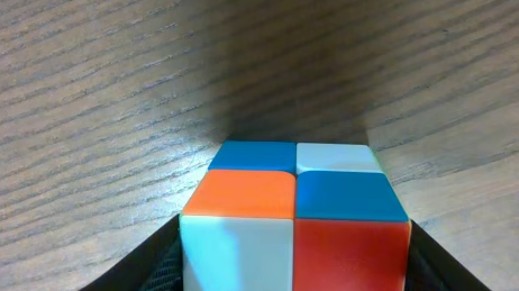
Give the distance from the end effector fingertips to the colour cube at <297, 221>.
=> 24 millimetres
